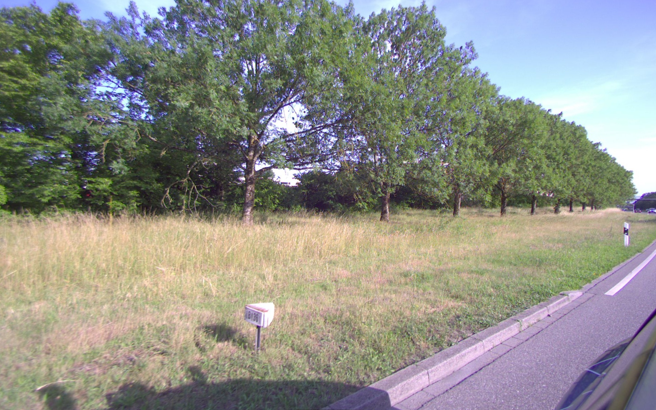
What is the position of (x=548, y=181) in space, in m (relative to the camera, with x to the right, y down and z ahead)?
(17.72, -1.79, 27.54)

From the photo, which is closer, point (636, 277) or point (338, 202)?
point (636, 277)

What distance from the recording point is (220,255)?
8.06 m

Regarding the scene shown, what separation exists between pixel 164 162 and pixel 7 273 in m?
12.8

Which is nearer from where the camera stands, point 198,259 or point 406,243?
point 198,259

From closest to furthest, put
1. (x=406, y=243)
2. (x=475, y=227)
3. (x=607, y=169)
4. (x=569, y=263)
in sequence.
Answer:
1. (x=569, y=263)
2. (x=406, y=243)
3. (x=475, y=227)
4. (x=607, y=169)

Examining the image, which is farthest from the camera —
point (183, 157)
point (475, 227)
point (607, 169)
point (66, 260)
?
point (607, 169)

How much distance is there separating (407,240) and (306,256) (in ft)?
14.5

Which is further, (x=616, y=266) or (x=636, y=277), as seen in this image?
(x=616, y=266)

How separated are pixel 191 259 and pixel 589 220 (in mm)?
36498

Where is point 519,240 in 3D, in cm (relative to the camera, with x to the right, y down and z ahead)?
(832, 146, 1488)

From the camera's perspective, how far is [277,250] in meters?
8.66

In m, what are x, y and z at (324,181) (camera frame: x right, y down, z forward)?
(-0.31, -1.91, 28.92)

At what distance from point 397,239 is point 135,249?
7.84m

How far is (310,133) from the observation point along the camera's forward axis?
14835mm

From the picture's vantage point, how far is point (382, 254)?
9542mm

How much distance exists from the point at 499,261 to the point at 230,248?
21.6 ft

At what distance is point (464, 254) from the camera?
32.3ft

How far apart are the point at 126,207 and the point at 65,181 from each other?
4914mm

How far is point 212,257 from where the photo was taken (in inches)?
295

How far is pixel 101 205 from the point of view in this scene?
16177 millimetres

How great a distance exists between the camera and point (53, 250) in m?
6.63

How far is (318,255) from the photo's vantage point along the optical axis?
30.3ft
